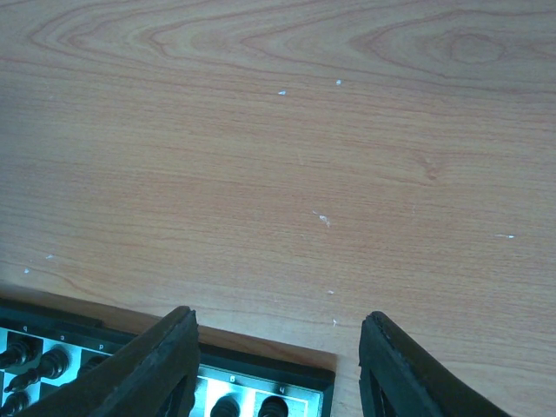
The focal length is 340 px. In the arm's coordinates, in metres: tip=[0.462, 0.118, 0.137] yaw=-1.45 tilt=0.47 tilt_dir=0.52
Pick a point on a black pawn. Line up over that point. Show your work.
Black pawn: at (55, 362)
Where the gripper would land: (321, 258)
Offset right in the picture ≈ -0.178 m
Offset up in the picture ≈ -0.075 m
Picture right, in the arm's axes = (cos(yaw), sin(yaw)) = (cos(-1.45), sin(-1.45)) = (0.121, -0.993)
Picture up, in the arm's axes = (-sin(yaw), cos(yaw)) = (0.993, 0.121)
Move = offset right × picture right + offset up × picture up = -0.178 × (0.121, -0.993) + (-0.075) × (0.993, 0.121) = (-0.096, 0.168) m
New position = tip + move = (0.462, 0.118) + (-0.096, 0.168) = (0.366, 0.286) m
Distance to move = √((-0.096)² + 0.168²) = 0.193 m
Lined up before the move (within 0.02 m)? 0.193 ≥ 0.02, so no
